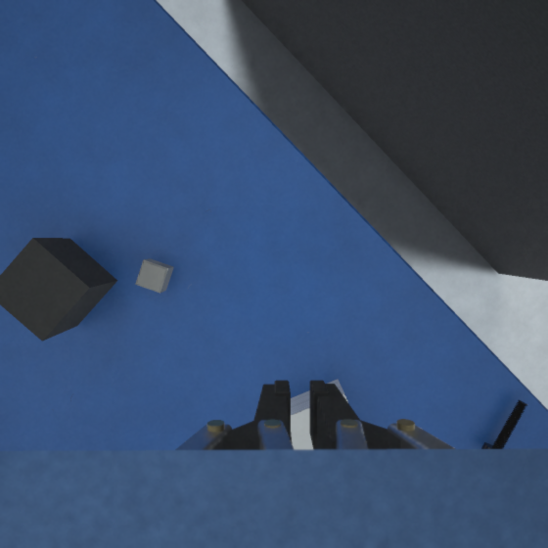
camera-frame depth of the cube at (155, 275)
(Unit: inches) Its depth is about 12.3 inches.
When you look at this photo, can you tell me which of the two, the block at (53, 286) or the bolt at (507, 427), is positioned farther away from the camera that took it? The bolt is further away.
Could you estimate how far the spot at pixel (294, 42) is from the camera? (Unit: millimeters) 1107 millimeters from the camera.
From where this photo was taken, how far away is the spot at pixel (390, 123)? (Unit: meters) Depth: 1.025 meters.
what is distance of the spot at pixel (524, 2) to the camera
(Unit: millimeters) Approximately 491 millimeters.
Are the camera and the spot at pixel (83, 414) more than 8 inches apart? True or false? True
